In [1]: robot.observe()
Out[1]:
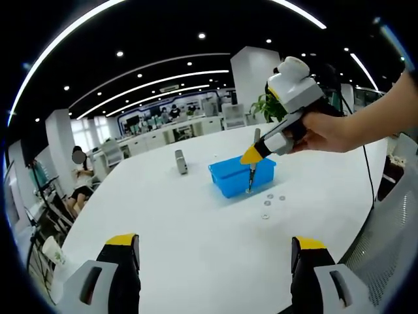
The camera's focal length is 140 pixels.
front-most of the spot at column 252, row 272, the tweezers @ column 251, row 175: spot at column 252, row 272
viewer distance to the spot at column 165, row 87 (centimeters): 435.4
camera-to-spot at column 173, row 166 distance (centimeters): 60.7
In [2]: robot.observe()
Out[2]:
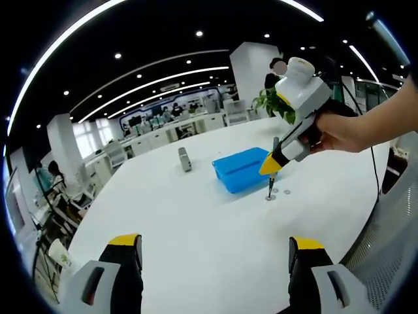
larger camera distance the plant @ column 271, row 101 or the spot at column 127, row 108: spot at column 127, row 108
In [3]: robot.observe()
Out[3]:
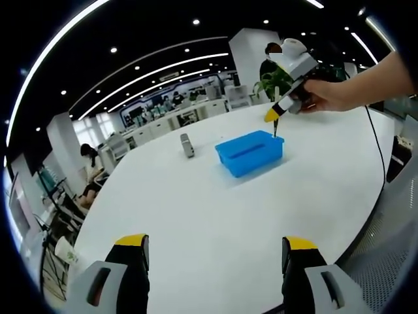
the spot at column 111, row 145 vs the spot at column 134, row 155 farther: spot at column 111, row 145
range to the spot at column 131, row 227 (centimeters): 27.5
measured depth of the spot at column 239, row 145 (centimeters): 42.1
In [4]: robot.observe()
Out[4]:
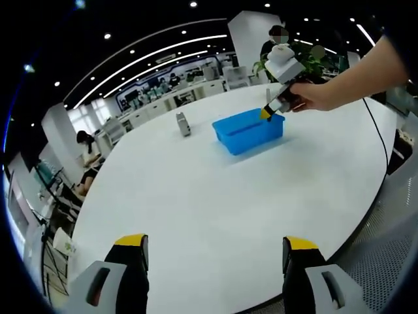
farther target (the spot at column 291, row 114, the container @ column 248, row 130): spot at column 291, row 114
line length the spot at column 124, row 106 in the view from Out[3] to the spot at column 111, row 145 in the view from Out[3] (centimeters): 341.8
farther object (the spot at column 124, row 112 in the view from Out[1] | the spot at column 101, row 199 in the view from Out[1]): spot at column 124, row 112 in the view from Out[1]
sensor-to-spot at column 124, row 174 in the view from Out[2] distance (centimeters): 68.3
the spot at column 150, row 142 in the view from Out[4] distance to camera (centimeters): 54.5
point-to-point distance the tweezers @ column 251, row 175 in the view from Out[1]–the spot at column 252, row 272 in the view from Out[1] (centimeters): 17.2
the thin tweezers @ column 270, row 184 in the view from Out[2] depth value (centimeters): 24.8
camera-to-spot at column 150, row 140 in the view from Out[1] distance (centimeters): 245.5
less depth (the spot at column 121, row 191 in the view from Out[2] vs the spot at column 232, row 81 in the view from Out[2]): spot at column 121, row 191 in the view from Out[2]
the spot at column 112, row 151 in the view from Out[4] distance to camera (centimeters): 67.7
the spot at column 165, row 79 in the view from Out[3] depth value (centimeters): 414.6
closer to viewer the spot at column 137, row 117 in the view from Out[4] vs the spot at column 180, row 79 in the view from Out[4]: spot at column 137, row 117 in the view from Out[4]
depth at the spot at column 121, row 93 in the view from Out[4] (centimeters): 399.2
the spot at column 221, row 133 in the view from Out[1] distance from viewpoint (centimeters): 106.1
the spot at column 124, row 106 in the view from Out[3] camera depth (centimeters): 434.5
